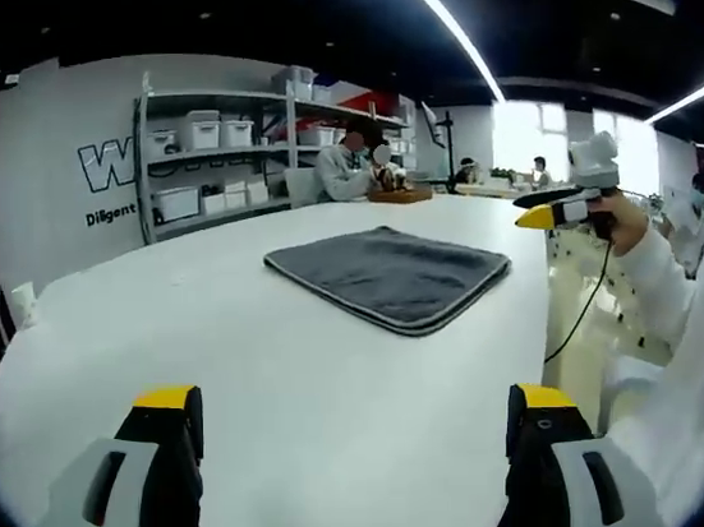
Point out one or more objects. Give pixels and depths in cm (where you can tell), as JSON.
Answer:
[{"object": "grey towel", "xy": [389, 274], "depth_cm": 41.3}, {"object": "white sleeve", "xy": [691, 334]}, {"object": "seated person", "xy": [345, 171], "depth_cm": 165.8}]

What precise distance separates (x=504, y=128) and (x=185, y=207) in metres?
6.183

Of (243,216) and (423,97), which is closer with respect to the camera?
(243,216)

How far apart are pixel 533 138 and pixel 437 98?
92.11 inches

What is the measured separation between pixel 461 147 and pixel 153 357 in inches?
261.54

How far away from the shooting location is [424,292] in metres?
0.348

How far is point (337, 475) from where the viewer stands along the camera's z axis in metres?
0.129

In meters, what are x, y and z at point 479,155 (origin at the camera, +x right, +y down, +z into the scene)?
(2.920, -2.503, 5.354)

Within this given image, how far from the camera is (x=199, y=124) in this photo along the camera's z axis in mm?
1716

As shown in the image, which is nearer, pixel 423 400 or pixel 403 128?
pixel 423 400

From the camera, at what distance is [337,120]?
369.5cm

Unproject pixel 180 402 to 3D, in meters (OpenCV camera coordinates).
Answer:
(-0.067, 0.054, 0.079)

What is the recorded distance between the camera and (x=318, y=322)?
312 millimetres

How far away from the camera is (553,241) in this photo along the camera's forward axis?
341.1 centimetres

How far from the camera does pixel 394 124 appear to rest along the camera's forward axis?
4.107m

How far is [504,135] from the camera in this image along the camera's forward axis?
488.7cm

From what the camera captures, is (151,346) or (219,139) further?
(219,139)

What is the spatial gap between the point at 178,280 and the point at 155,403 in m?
0.486
